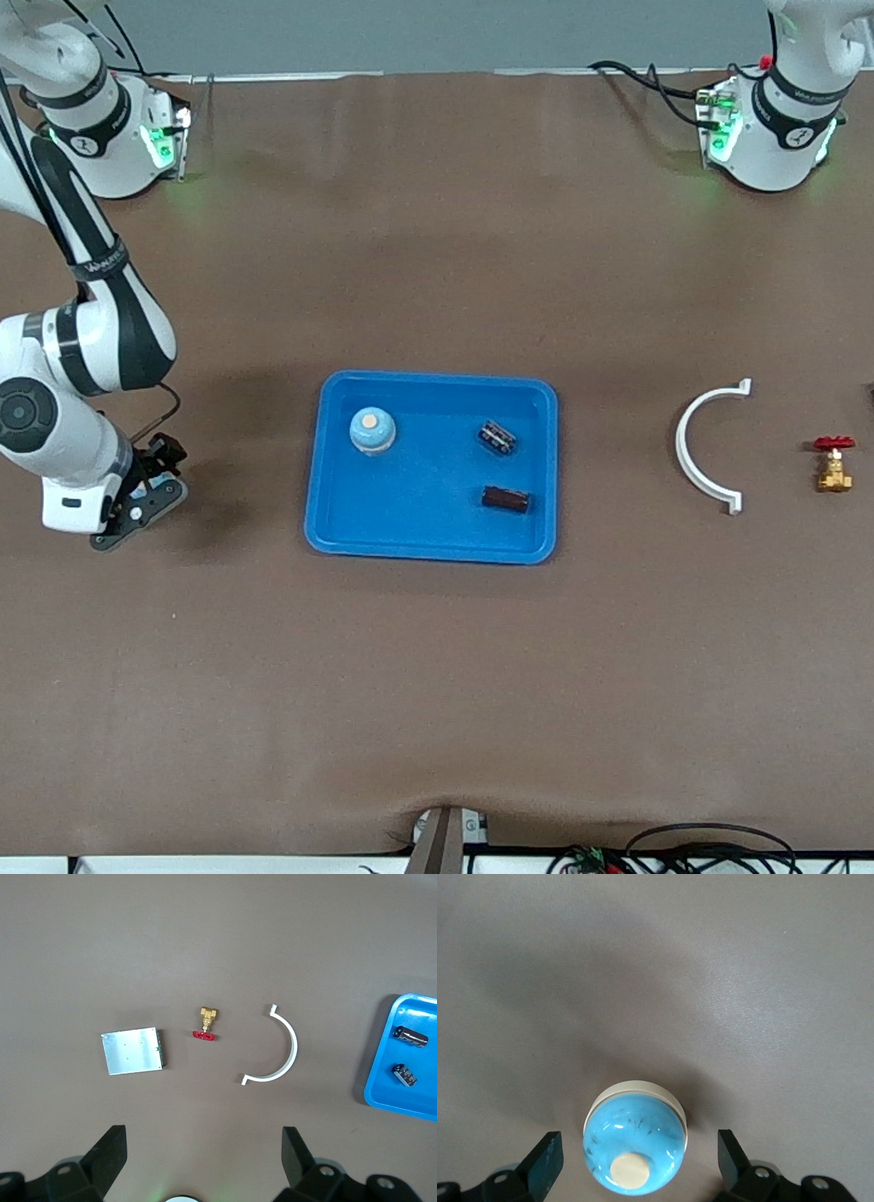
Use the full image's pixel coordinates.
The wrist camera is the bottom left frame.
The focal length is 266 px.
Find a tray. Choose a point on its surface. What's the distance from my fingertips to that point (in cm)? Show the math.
Where the fingertips would meet: pixel (203, 1140), depth ≈ 16.4 cm
Tray: pixel (416, 1102), depth ≈ 61.6 cm
Forward = object depth - fingertip depth = 61.6 - 16.4 = 45.2 cm
Right of the fingertips ≈ 47.0 cm
Down from the fingertips ≈ 8.3 cm
Straight-line distance = √(forward² + right² + down²) = √(45.2² + 47.0² + 8.3²) = 65.7 cm
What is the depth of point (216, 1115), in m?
0.659
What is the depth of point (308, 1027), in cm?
61.2
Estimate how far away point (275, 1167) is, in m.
0.671
